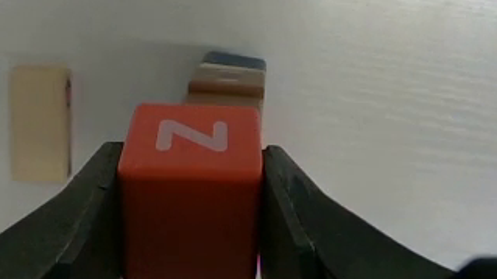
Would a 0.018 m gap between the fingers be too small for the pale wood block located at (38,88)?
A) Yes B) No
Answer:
A) Yes
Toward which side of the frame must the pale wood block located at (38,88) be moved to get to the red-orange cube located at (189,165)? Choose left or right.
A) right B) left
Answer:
A) right
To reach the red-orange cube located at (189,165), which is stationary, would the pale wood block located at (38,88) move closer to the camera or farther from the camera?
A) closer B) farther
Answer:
A) closer
